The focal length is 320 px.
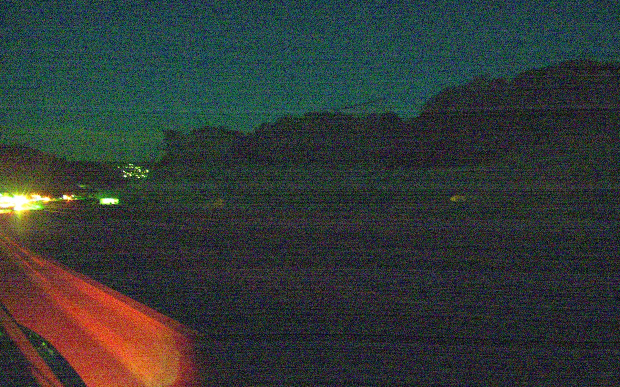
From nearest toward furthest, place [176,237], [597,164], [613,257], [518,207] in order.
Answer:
[613,257]
[176,237]
[518,207]
[597,164]

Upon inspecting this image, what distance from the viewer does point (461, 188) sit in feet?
201

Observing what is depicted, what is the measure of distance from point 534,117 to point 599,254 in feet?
277

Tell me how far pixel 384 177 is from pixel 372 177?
10.6 ft

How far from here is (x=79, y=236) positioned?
12599mm

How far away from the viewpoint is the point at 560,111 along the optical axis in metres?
73.9

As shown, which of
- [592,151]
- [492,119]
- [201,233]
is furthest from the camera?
[492,119]

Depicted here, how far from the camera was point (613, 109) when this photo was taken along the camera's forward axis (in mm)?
70123

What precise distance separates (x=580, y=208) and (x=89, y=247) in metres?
60.4

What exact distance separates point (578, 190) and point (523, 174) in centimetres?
1085

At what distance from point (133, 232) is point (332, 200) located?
65.0 meters

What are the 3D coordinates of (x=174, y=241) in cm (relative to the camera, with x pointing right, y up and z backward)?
(-446, -162, -1098)

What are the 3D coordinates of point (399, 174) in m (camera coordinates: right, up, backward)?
(21.65, 3.97, -73.93)

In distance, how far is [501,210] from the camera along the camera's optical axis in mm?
53413

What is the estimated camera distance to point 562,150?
69350 mm

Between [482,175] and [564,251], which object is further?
[482,175]

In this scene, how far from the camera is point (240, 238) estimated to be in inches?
456

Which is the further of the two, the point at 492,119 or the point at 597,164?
the point at 492,119

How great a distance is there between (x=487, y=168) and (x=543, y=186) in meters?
11.1

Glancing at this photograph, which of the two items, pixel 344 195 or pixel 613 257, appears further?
pixel 344 195

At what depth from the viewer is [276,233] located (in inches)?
474

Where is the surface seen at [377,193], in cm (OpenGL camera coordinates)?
(1610, -19, -7130)

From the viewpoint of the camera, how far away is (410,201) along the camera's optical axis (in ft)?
212
